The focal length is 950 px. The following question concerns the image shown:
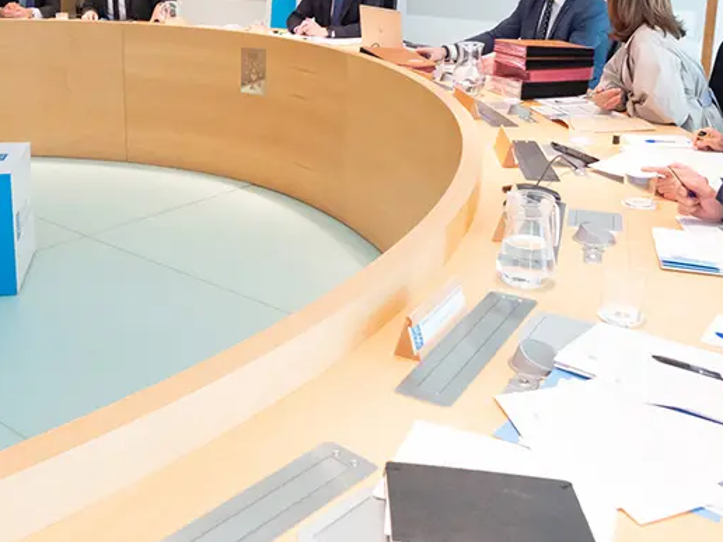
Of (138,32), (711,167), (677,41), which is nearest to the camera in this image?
(711,167)

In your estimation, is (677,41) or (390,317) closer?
(390,317)

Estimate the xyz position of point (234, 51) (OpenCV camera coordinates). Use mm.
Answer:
(-625, -1083, 4561)

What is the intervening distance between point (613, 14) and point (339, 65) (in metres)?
1.15

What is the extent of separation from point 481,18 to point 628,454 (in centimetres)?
572

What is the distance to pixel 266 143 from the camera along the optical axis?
15.1ft

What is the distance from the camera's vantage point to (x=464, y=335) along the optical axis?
5.35 feet

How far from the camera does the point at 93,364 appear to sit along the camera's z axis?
2.87 meters

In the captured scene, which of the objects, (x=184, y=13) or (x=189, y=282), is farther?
(x=184, y=13)

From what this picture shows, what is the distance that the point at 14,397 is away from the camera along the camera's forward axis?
2666 millimetres

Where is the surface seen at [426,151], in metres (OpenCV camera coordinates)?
(0.22, -0.41, 3.27)

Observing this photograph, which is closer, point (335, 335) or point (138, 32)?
point (335, 335)

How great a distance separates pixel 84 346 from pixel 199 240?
1.08 metres

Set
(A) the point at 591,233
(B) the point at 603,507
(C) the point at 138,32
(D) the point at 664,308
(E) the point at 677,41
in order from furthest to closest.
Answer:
(C) the point at 138,32, (E) the point at 677,41, (A) the point at 591,233, (D) the point at 664,308, (B) the point at 603,507

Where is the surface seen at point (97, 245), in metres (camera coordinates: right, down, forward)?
(-1.10, -0.10, 3.85)

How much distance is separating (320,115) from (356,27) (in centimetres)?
111

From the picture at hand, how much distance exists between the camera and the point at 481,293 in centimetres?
183

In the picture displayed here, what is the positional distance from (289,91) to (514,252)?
8.96ft

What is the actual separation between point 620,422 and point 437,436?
27 cm

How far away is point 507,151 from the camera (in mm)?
2850

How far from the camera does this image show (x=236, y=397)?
1.28 meters

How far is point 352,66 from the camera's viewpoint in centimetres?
404

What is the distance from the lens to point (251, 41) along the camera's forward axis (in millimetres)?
4520
